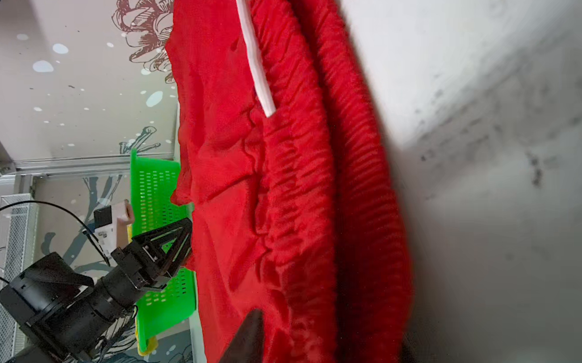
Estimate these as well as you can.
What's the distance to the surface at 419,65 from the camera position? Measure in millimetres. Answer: 80
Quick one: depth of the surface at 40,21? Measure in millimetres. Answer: 519
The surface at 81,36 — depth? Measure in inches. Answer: 22.0
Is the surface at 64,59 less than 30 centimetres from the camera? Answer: no
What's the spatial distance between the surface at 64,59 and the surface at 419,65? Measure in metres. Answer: 0.721
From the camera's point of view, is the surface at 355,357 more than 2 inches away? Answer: yes
